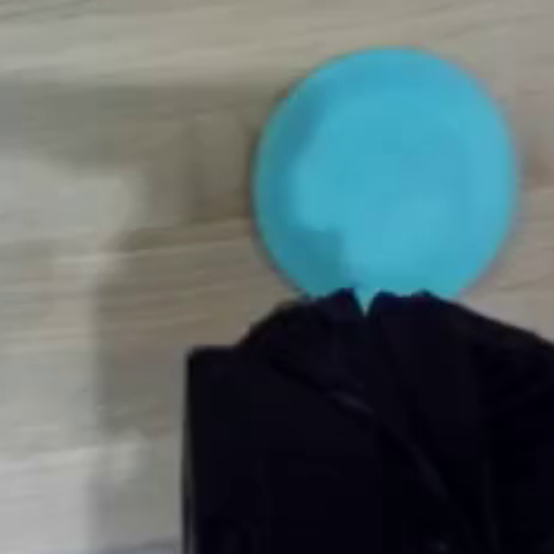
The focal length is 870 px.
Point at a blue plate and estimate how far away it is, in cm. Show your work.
Location: (388, 153)
Endpoints: (252, 186), (517, 163)
Size in pixels = √((517 − 252)² + (186 − 163)²) = 266 px
Real size ≈ 11.7 cm
Distance from the camera = focal length × real size ÷ size in pixels = 870 × 11.7 ÷ 266 = 38.3 cm
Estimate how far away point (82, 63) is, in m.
0.367
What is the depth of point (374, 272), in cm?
37.9
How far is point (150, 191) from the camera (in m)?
0.373
